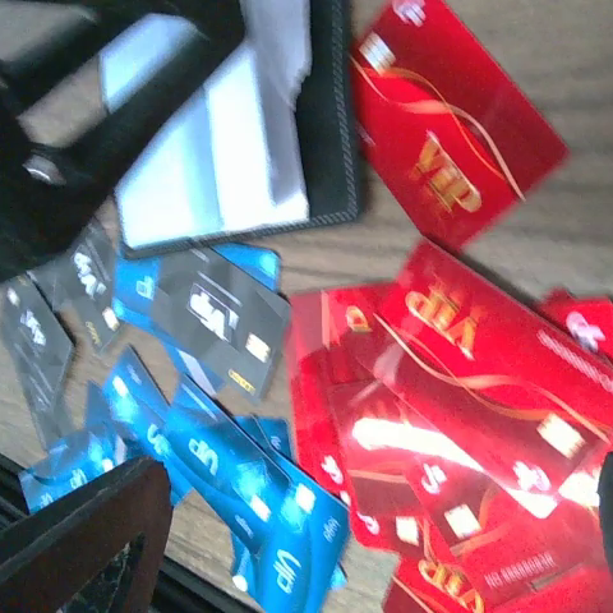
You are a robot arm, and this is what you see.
Q: Is the left half of the image free of the red credit card seen at (456, 150)?
A: Yes.
Q: Drag the red credit card seen at (456, 150) horizontally toward the nearest side edge of the frame. Which of its sides is at the back, right or left?
A: Left.
